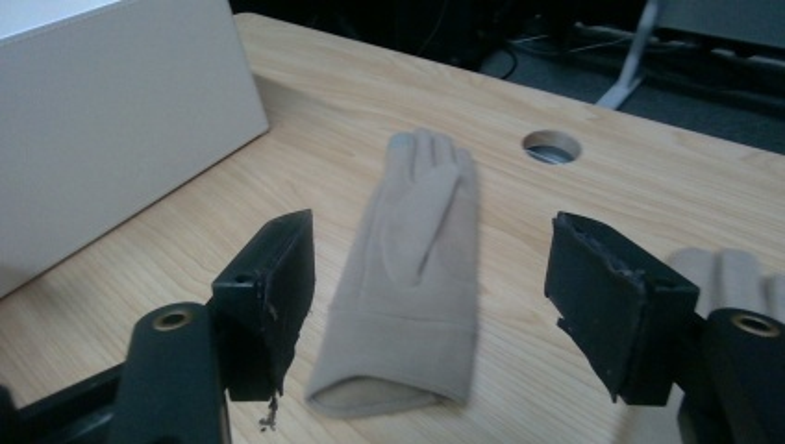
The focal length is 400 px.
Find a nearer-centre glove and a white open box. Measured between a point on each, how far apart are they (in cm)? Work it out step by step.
Nearer-centre glove: at (417, 269), depth ~ 27.0 cm
White open box: at (112, 119), depth ~ 28.3 cm
Difference across the image ~ 23.9 cm
Depth difference = 28.3 - 27.0 = 1.3 cm
Distance = sqrt(difference across the image**2 + depth difference**2) = sqrt(23.9**2 + 1.3**2) = 23.9 cm
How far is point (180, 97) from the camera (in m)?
0.32
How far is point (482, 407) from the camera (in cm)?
20.8
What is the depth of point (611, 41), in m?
1.65
